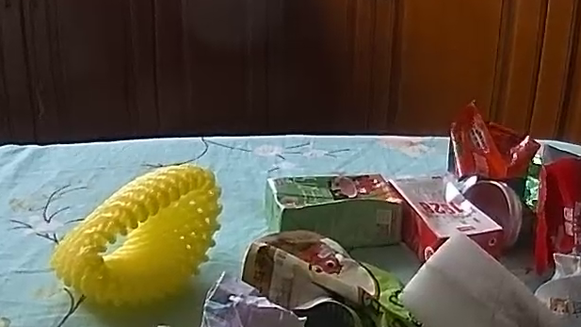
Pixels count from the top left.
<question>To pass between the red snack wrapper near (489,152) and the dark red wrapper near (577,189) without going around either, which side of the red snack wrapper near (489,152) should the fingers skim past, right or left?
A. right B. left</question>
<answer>A</answer>
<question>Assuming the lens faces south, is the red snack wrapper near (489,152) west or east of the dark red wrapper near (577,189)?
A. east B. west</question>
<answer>A</answer>
